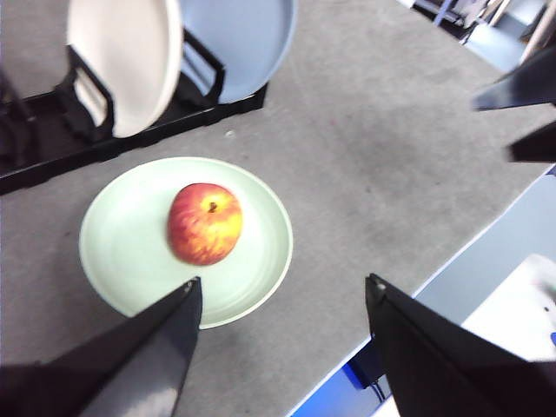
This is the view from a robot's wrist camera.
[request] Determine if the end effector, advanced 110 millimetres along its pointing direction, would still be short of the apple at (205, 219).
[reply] yep
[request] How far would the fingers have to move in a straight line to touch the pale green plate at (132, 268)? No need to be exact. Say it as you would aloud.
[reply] two hundred eighty-three millimetres
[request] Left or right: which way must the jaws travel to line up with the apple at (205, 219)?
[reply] left
